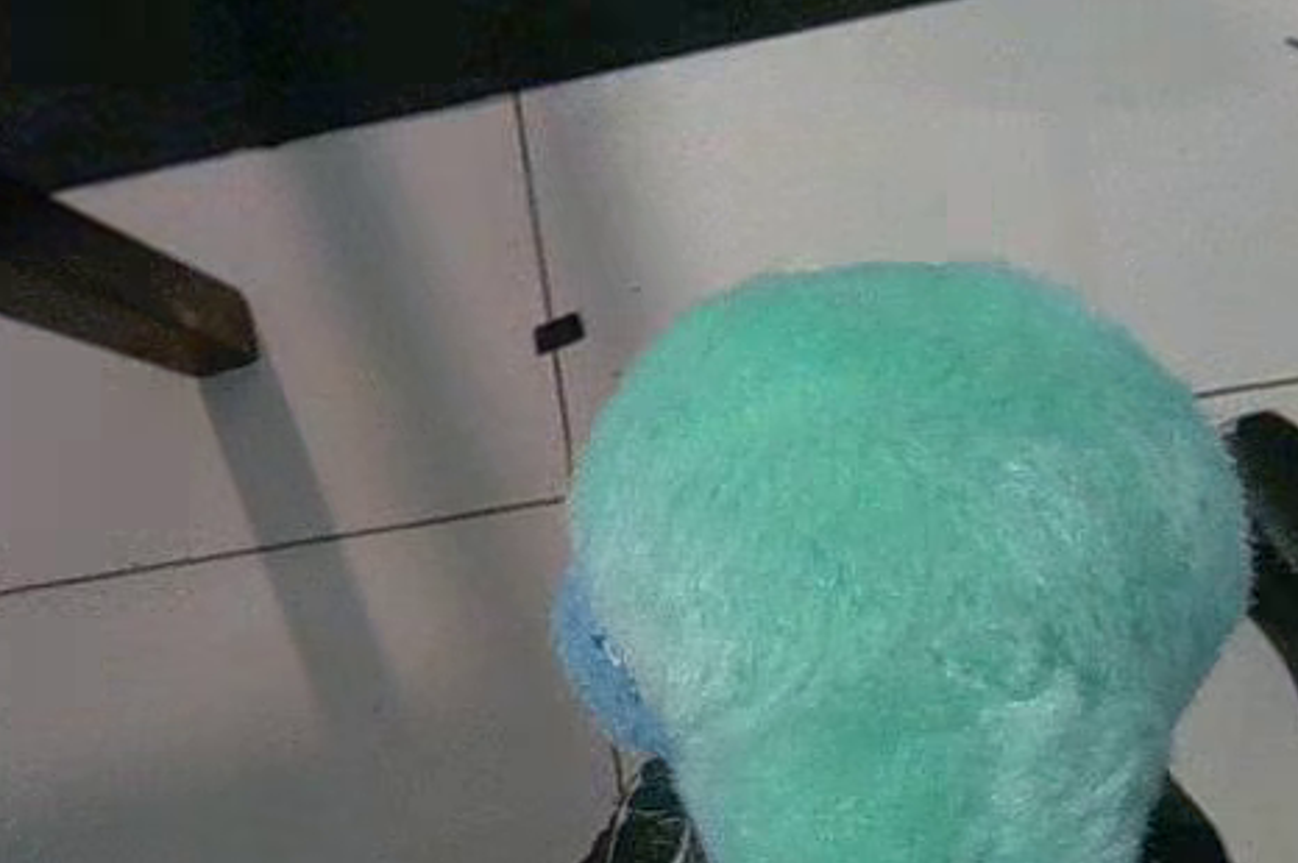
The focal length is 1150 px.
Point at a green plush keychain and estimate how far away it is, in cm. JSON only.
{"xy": [906, 714], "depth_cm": 6.9}
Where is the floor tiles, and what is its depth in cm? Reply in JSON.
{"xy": [199, 744], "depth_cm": 63.9}
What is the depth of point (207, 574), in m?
0.641
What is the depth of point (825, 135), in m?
0.608
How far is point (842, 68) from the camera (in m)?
0.608
